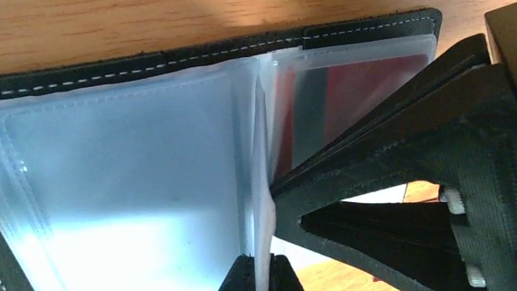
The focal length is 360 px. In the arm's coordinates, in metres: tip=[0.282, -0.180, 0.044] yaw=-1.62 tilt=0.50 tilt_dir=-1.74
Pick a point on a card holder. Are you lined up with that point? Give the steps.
Card holder: at (118, 187)
Spot straight below the gripper: (217, 208)
Offset right in the picture ≈ -0.029 m
Offset up in the picture ≈ 0.017 m
Picture right, in the arm's axes = (cos(yaw), sin(yaw)) = (cos(-1.62), sin(-1.62)) = (-0.049, -0.999)
Picture up, in the arm's axes = (-sin(yaw), cos(yaw)) = (0.999, -0.049)
Move = offset right × picture right + offset up × picture up = -0.029 × (-0.049, -0.999) + 0.017 × (0.999, -0.049) = (0.018, 0.028) m
Target = tip + move = (0.282, -0.180) + (0.018, 0.028) = (0.300, -0.152) m
Distance to move = √(0.018² + 0.028²) = 0.033 m
Lined up (within 0.02 m)? 0.033 ≥ 0.02, so no
